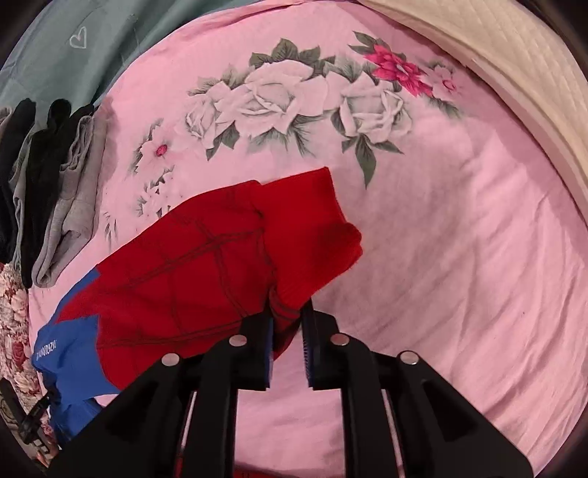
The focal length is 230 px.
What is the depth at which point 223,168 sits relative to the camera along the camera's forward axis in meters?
0.16

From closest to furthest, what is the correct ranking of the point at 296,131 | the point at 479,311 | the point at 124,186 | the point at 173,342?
the point at 479,311 → the point at 173,342 → the point at 296,131 → the point at 124,186

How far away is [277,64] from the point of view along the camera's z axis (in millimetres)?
180

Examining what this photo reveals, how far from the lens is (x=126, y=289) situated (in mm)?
156

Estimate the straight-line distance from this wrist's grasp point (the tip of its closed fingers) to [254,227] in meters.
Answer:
0.05

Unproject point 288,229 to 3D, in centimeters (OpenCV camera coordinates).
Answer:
(-0.2, -0.5, 12.0)

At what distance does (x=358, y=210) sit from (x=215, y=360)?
111mm

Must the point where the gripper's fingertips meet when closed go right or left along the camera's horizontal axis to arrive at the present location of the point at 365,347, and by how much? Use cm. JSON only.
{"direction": "right", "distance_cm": 2.5}

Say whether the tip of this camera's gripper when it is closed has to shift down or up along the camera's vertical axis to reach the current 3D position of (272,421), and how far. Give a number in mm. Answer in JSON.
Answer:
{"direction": "down", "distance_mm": 76}

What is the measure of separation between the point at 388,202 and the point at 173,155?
0.19 m

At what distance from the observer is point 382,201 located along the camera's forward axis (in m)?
0.13

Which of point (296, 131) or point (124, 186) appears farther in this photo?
point (124, 186)

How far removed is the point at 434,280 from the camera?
111 mm

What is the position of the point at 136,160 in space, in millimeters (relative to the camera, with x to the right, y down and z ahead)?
(-175, -89, 199)

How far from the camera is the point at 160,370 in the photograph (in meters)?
0.06

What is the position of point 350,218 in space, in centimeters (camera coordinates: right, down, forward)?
(3.6, -1.2, 13.2)

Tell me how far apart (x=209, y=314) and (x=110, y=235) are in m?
0.16

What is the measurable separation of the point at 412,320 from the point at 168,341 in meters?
0.16

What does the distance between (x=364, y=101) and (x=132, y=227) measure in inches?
9.24

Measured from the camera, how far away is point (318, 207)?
0.399ft

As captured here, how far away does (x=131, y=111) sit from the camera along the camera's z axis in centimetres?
22.3

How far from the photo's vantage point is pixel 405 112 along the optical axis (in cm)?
14.5

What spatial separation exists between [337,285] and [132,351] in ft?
0.58

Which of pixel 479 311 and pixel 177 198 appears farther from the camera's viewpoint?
pixel 177 198

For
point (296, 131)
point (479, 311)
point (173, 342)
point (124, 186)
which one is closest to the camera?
point (479, 311)

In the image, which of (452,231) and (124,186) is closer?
(452,231)

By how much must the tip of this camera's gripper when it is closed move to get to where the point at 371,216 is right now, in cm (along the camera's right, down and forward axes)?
(4.7, -5.0, 0.1)
